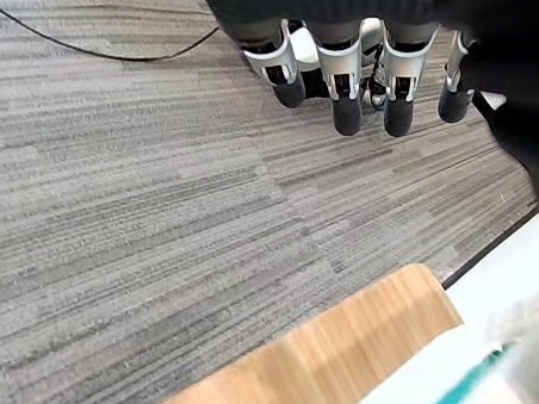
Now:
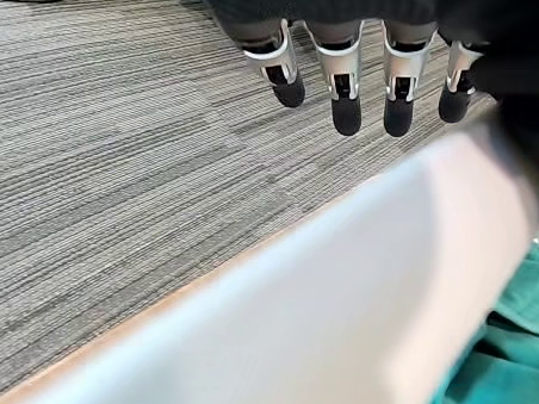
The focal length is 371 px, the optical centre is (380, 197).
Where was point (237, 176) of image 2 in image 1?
[275, 226]
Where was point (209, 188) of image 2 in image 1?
[249, 235]
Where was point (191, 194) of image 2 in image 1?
[232, 240]
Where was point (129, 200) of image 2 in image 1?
[177, 240]
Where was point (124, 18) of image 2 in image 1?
[199, 79]
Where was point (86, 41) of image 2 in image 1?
[164, 96]
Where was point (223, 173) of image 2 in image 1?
[263, 222]
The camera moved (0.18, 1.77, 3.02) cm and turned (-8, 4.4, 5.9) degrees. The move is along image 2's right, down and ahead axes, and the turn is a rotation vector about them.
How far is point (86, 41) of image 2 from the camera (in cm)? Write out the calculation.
In image 1: (164, 96)
Lens distortion: small
Corrected for the turn = (164, 96) rotated by (8, -4.4, -5.9) degrees = (99, 58)
Disparity in y = 58 - 41 = 17 px
Pixels from centre = 58 - 197 = -139 px
Depth = (focal length * move down - pixels from centre * move ahead) / disparity = (371 * 1.77 - (-139) * 3.02) / 17 = (656.67 - (-419.78)) / 17 = 1076.45 / 17 = 63.3 cm
